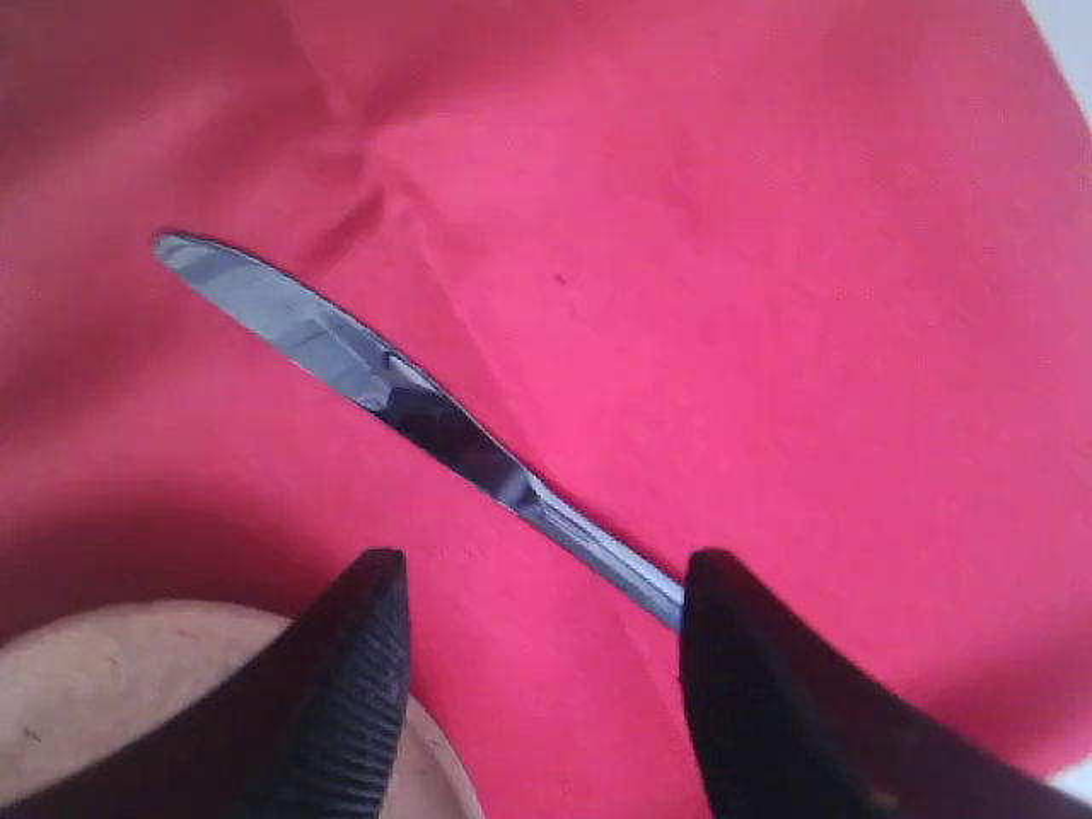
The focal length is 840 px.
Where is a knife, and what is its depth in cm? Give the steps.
Location: (394, 400)
Opposite edges: (413, 441), (446, 393)
Span in the image = sqrt((446 - 413)**2 + (441 - 393)**2) = 58 px
Real span ~ 1.4 cm
Depth = focal length * real span / span in the image = 840 * 1.4 / 58 = 20.3 cm
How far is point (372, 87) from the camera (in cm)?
19.7
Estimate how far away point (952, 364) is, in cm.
21.8
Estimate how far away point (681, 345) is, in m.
0.212
